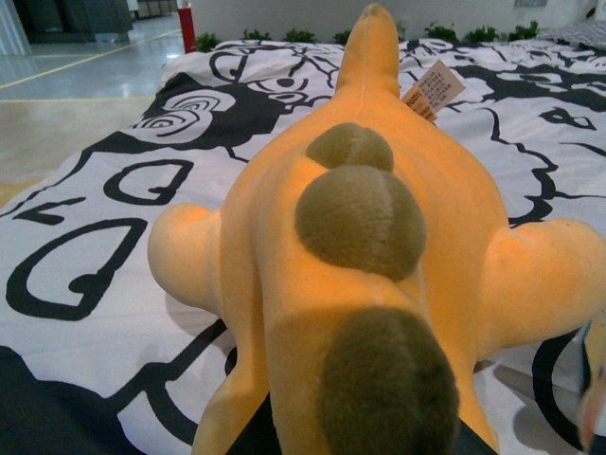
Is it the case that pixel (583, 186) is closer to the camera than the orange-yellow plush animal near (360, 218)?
No.
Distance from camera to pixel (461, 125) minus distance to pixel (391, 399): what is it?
44.7 centimetres.
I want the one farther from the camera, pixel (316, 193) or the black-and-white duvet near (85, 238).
The black-and-white duvet near (85, 238).
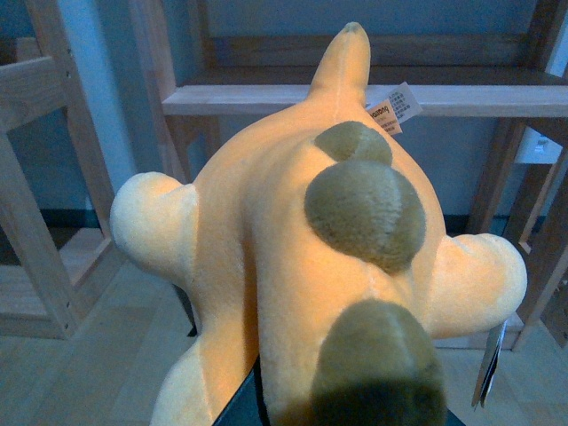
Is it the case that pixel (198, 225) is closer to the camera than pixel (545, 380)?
Yes.
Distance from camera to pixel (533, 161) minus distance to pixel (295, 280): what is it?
69.1 centimetres.
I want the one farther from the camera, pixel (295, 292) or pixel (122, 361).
Pixel (122, 361).
